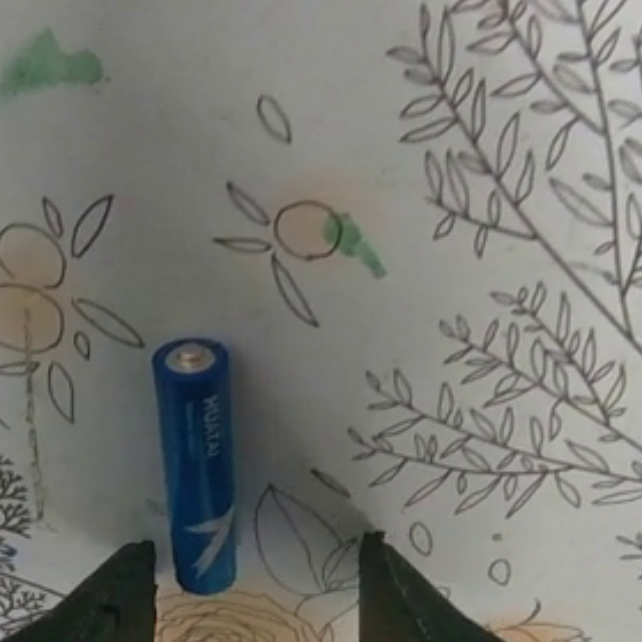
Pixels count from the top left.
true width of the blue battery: 10 mm
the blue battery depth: 130 mm
